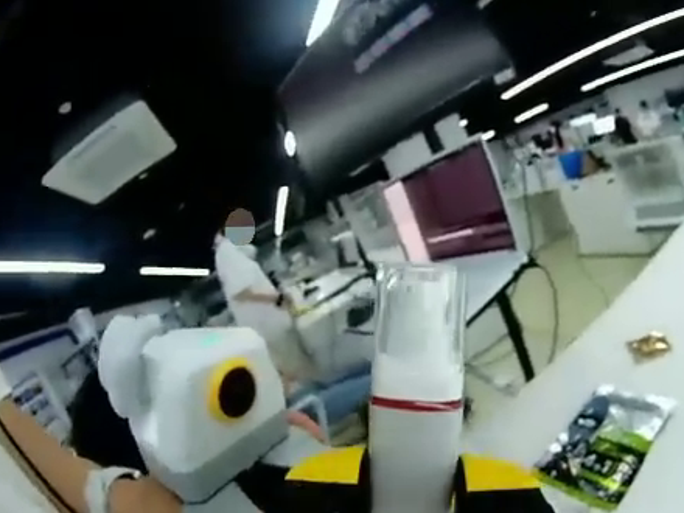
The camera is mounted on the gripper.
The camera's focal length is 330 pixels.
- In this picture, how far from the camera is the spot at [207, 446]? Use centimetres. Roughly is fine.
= 11
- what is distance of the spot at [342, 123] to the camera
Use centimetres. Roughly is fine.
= 71
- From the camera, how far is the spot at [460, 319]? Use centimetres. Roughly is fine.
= 10
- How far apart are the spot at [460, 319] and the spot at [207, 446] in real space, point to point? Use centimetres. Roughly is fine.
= 11
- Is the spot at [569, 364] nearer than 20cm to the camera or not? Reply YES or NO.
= NO
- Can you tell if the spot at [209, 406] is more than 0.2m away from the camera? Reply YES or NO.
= NO
